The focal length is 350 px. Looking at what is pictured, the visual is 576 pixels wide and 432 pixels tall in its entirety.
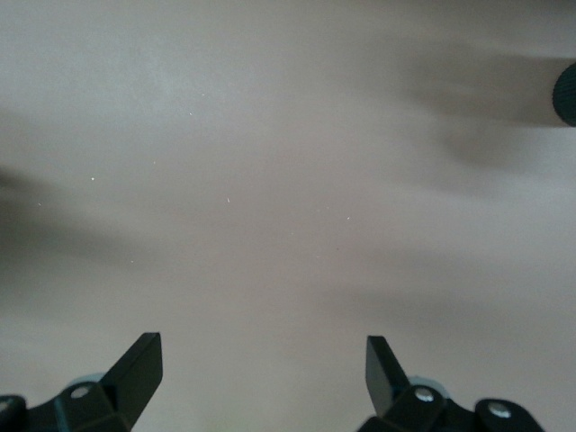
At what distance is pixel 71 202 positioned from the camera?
562 millimetres

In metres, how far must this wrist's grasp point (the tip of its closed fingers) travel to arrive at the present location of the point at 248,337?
0.457

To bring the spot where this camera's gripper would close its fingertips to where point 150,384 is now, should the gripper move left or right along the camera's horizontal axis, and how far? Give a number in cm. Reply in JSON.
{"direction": "left", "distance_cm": 4.5}

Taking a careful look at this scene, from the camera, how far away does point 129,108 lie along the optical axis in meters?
0.531

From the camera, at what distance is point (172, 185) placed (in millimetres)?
551

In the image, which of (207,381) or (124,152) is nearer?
(124,152)

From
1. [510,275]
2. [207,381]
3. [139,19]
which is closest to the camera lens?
[139,19]

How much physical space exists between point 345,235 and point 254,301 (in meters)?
0.187

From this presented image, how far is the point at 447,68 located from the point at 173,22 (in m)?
0.406

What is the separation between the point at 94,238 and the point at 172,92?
10.68 inches

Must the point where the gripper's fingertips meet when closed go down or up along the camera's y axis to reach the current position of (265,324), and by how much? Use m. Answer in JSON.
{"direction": "down", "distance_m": 0.121}

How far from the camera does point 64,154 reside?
0.548 m

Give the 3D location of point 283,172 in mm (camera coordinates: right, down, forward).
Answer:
(-10, -70, 540)

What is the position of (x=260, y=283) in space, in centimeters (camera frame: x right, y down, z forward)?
(-4.9, 10.8, 57.5)

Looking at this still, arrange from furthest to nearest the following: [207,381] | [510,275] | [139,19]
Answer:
[207,381] > [510,275] > [139,19]

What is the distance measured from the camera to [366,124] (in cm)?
52.2

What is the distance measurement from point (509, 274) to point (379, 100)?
348mm

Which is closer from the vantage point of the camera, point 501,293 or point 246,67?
point 246,67

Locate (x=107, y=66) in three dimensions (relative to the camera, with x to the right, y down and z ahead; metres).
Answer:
(-0.276, -0.228, 0.520)

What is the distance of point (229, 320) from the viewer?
590mm

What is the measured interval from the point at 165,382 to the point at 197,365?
71 millimetres

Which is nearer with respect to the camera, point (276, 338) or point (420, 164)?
point (420, 164)

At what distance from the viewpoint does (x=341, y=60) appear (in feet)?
1.660

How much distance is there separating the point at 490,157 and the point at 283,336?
1.427 ft

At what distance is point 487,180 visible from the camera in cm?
52.9

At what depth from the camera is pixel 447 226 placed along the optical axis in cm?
54.5

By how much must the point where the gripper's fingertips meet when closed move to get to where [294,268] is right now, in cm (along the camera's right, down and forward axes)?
(1.8, 2.4, 40.4)
